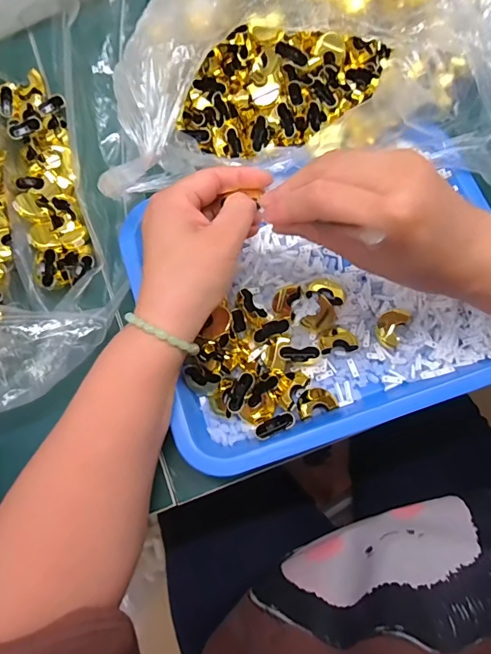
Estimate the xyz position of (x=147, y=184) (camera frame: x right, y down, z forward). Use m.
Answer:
(-0.080, -0.116, 0.345)

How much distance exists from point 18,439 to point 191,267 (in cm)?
22.4

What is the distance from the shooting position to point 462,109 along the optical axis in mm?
350

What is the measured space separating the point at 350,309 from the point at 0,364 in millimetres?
258

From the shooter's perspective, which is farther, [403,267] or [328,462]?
[328,462]

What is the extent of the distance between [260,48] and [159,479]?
0.352 metres

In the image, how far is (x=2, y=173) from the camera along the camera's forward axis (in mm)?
359

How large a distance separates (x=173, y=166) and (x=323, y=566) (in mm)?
333

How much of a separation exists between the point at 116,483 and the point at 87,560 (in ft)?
0.142

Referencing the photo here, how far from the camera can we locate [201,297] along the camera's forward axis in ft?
0.866

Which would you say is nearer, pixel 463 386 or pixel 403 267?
pixel 403 267

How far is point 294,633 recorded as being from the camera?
25.5 cm

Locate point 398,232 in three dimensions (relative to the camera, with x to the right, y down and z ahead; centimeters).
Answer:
(7.7, -4.8, 21.3)

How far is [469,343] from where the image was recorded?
0.323 metres

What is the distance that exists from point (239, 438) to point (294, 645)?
0.419 feet

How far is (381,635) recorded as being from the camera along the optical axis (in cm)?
22.4

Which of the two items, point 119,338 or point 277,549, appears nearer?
point 119,338

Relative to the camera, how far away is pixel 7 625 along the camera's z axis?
22.4cm

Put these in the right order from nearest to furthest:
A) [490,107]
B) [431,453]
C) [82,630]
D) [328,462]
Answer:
1. [82,630]
2. [490,107]
3. [431,453]
4. [328,462]

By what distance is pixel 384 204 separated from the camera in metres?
0.211

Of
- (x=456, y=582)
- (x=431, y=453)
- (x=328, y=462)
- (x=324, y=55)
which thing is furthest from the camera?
(x=328, y=462)

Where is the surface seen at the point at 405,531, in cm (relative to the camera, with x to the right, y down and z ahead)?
(11.4, 14.6, 30.1)

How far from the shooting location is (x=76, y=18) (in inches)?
13.78
